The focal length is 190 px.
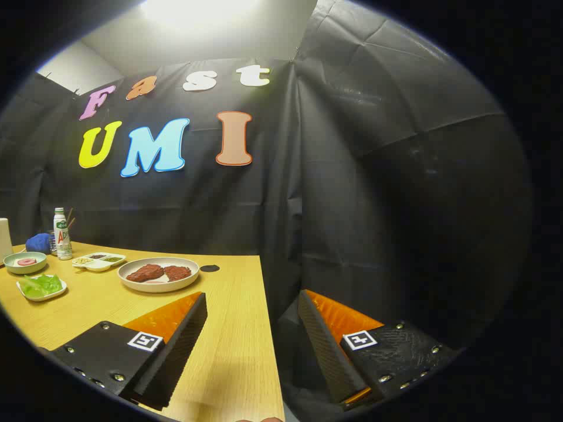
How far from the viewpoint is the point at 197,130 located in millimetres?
706

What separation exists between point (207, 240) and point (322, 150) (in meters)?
0.614

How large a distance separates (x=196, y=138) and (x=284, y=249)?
64.7 cm

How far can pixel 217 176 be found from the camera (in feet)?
2.355

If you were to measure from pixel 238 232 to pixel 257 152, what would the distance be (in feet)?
1.236

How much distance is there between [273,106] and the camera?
77.1 centimetres

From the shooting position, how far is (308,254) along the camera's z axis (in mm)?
750

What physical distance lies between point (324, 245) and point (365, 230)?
17.3cm

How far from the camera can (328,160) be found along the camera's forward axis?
71.3 centimetres

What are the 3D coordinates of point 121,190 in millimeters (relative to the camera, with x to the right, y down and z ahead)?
(-706, -119, 637)

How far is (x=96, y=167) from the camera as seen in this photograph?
597mm

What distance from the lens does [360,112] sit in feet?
2.057

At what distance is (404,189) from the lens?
1.897ft

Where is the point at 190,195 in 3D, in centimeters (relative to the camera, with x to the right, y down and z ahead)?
(-35.8, -7.4, 69.7)

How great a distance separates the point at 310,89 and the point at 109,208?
114.0 cm

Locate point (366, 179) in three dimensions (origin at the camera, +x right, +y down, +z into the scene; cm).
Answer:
(31.2, -13.4, 64.7)

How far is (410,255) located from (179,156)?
3.304ft

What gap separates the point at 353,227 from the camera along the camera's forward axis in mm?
672
